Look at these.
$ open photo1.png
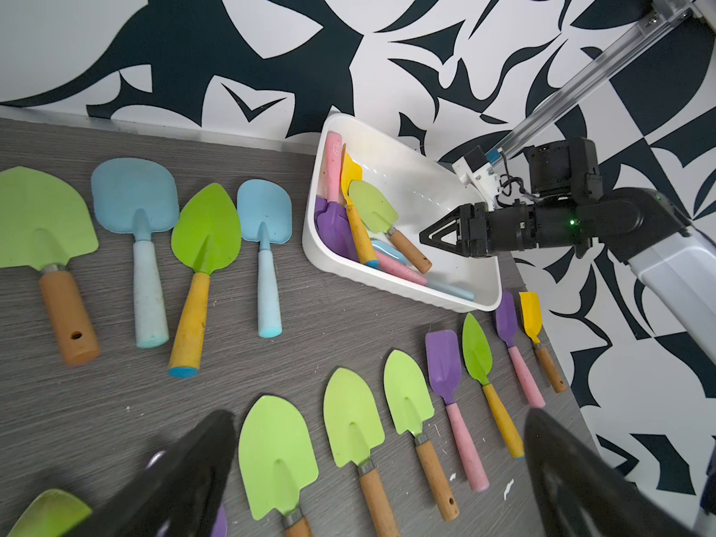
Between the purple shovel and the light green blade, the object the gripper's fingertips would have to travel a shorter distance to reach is the light green blade.
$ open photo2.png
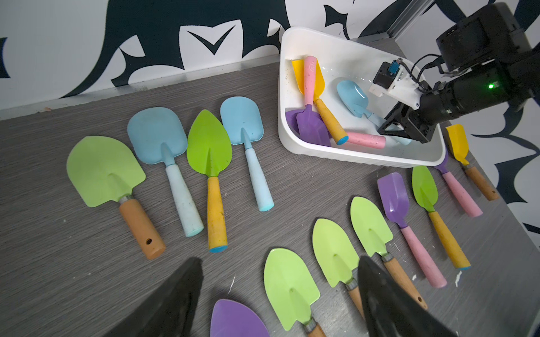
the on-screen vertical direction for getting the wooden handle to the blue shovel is up
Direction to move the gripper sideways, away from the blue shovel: right.
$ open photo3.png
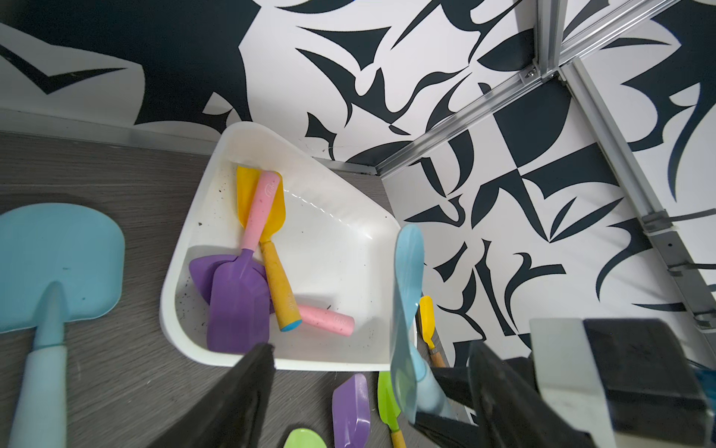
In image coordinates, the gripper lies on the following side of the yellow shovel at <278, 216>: right.
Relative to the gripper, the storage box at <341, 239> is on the left.
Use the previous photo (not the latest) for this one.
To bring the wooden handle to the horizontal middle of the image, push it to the right.
